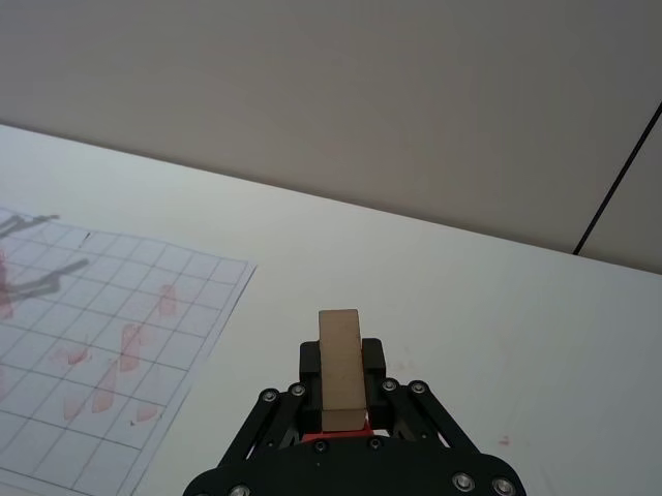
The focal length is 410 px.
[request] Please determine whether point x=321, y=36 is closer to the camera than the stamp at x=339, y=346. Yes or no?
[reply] No.
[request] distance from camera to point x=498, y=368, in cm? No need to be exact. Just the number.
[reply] 32
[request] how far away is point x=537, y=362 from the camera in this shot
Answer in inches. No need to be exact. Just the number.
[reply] 13
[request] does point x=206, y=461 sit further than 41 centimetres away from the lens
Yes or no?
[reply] No.
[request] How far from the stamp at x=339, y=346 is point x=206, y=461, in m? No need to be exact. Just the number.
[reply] 0.16
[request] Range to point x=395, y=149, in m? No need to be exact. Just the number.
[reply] 0.42
